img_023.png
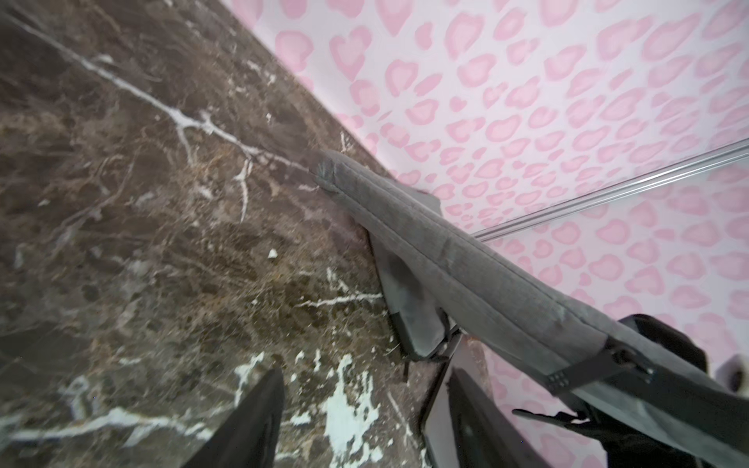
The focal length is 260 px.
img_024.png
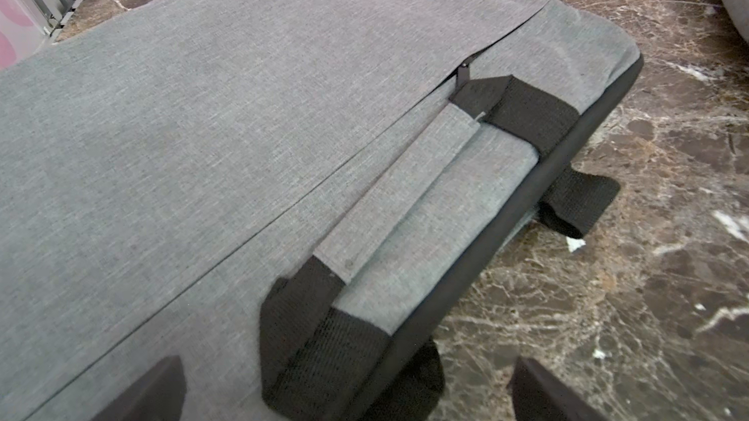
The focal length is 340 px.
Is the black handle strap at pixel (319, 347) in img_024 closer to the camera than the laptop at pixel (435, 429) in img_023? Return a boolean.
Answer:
true
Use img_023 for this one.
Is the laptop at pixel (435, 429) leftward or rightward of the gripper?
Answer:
right
